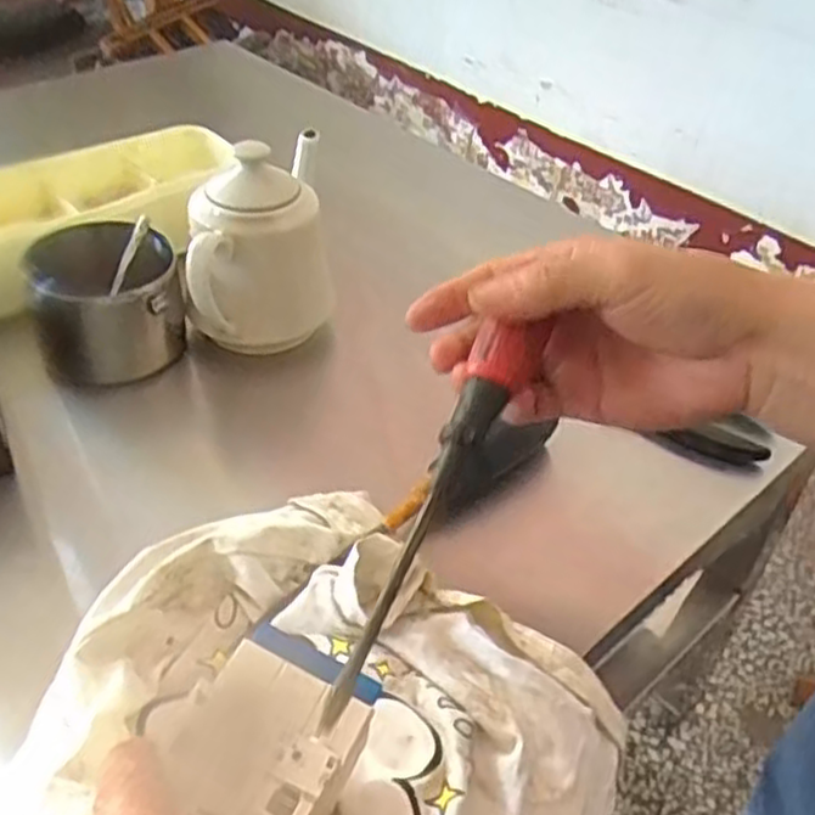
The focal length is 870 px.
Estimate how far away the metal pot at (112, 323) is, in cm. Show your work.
Endpoints: (103, 221), (103, 386)
True span ≈ 10.5 cm
Span in the image = 386 - 221 = 165 px
Depth = focal length · true span / span in the image = 870 · 10.5 / 165 = 55.4 cm
